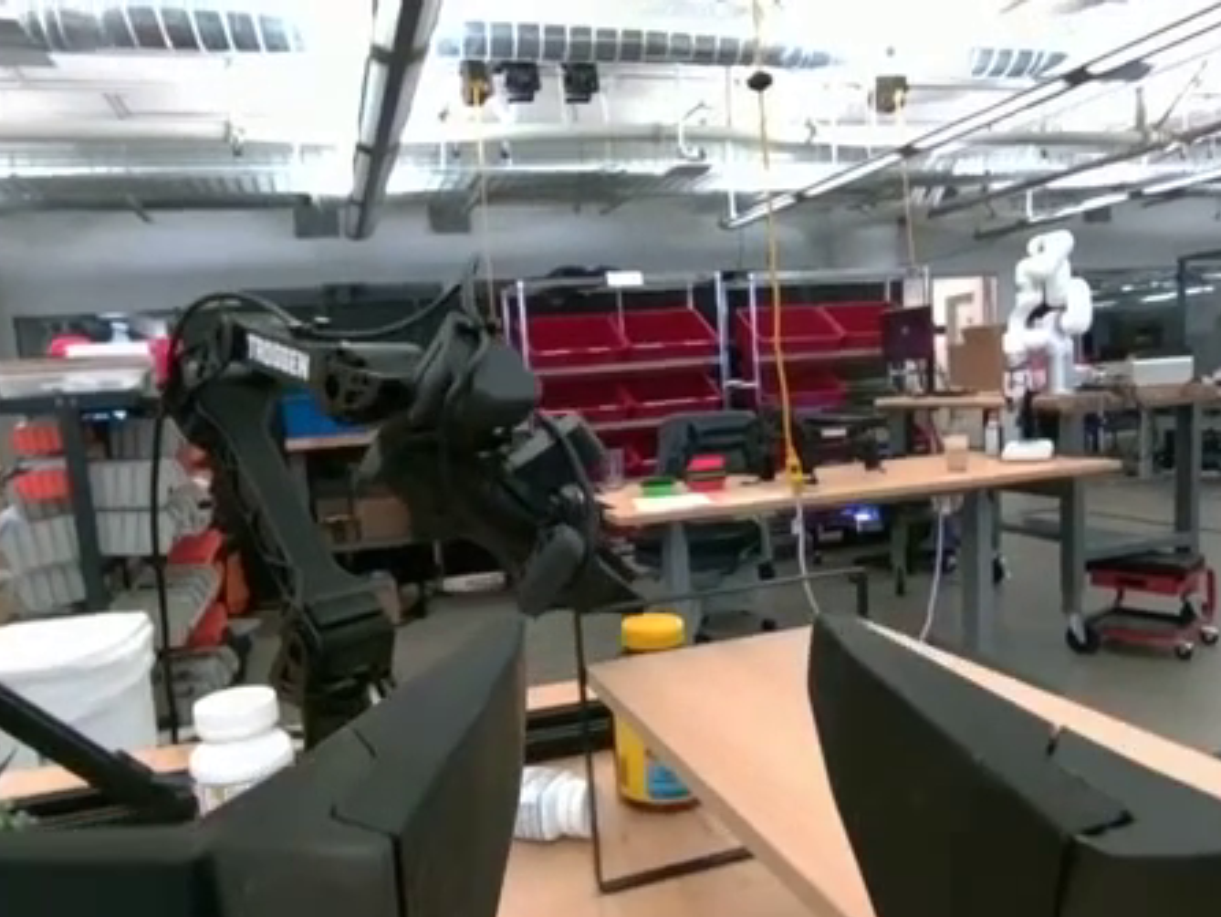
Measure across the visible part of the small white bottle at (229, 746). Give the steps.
Actual size ≈ 5.7 cm
Edge pixels: (189, 760), (280, 729)
Size in pixels = √((280 − 189)² + (760 − 729)²) = 96 px
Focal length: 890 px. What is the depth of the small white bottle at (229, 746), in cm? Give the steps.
Distance from the camera = focal length × actual size / size in pixels = 890 × 5.7 / 96 = 52.8 cm
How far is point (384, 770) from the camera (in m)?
0.07
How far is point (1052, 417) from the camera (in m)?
3.28
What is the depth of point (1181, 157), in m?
5.25
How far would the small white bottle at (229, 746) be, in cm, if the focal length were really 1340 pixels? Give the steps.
Distance from the camera = focal length × actual size / size in pixels = 1340 × 5.7 / 96 = 79.6 cm
